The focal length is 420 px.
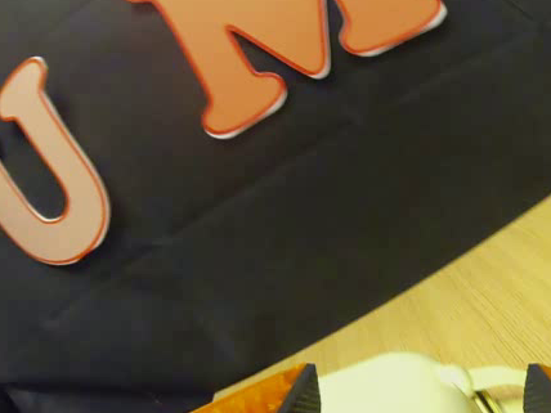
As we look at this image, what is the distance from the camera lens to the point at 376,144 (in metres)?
0.531

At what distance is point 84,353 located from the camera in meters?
0.696

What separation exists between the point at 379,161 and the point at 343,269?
19.2 centimetres

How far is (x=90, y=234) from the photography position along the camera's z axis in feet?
1.944

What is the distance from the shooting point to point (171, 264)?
606mm

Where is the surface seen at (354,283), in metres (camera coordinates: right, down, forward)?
(0.117, 0.135, 0.613)

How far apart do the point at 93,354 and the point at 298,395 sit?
723mm

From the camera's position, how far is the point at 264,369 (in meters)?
0.700

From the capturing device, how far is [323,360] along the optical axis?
2.050 feet

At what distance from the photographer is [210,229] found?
1.904 feet

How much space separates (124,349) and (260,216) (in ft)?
1.310

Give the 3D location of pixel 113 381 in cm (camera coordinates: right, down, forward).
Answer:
(-35.4, 38.0, 71.7)

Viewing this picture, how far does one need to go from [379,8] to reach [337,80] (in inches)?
4.75

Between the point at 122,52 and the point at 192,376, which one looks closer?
the point at 122,52

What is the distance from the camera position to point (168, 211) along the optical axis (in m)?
0.573

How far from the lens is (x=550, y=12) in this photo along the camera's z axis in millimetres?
452

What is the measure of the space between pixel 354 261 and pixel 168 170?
0.306 meters

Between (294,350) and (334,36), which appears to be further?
(294,350)

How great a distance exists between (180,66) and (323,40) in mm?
185

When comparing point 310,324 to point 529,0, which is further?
point 310,324

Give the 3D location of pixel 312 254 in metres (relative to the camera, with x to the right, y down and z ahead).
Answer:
(0.051, 0.078, 0.593)
